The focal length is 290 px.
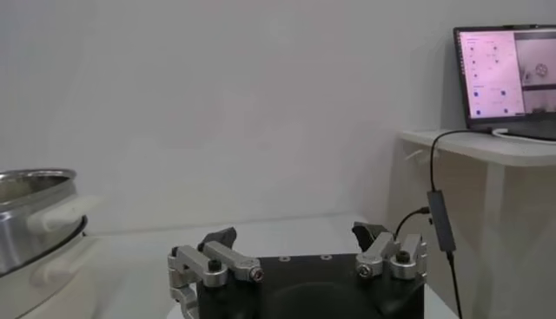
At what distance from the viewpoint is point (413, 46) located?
71.5 cm

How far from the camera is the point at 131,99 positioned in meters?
0.662

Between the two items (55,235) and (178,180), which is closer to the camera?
(55,235)

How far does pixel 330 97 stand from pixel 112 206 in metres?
0.606

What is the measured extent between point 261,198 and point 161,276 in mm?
300

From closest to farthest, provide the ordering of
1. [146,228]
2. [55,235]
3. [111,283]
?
1. [55,235]
2. [111,283]
3. [146,228]

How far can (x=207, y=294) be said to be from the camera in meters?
0.138

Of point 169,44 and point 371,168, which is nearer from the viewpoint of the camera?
point 169,44

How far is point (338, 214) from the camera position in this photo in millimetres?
775

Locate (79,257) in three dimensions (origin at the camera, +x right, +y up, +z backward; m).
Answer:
(-0.253, -0.119, -0.358)

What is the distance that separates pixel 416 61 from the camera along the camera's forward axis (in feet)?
2.378

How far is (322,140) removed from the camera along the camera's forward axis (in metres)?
0.739

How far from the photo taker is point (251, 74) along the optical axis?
0.681 metres

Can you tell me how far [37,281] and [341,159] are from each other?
62.9 cm

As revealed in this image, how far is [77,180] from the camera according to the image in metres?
0.687

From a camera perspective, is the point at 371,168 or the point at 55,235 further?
the point at 371,168

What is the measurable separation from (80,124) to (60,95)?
73 millimetres

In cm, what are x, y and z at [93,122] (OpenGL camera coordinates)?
(-43.6, 9.4, -66.4)

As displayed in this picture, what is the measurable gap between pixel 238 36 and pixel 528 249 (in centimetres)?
81.8

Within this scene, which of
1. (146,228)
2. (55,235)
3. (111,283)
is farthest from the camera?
(146,228)

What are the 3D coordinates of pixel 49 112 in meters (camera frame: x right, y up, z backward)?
(-0.529, 0.115, -0.650)

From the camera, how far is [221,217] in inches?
29.43

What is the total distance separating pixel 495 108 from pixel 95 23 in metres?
0.943
